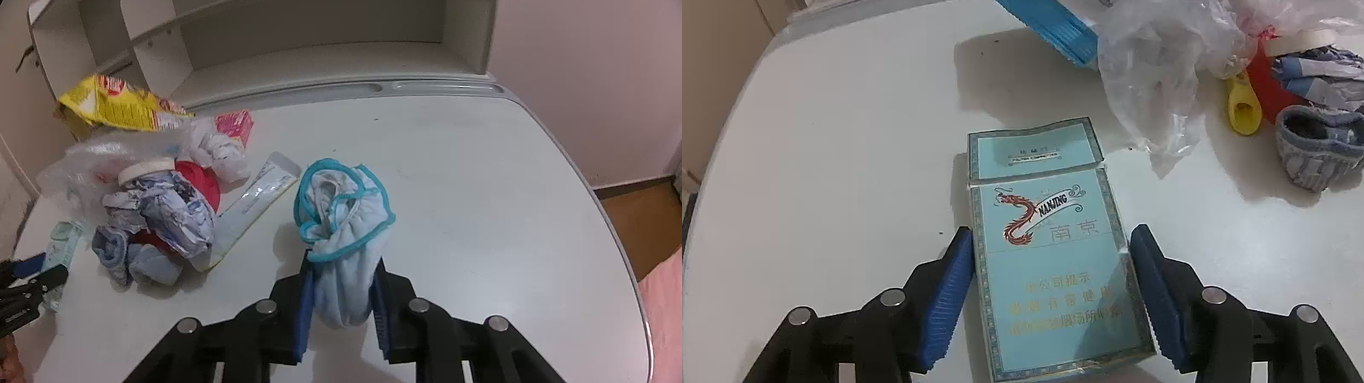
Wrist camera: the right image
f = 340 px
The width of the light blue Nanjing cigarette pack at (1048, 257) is 5.5 centimeters.
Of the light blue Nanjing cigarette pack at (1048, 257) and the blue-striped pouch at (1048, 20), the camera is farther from the blue-striped pouch.
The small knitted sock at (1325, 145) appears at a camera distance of 12.2 centimeters.
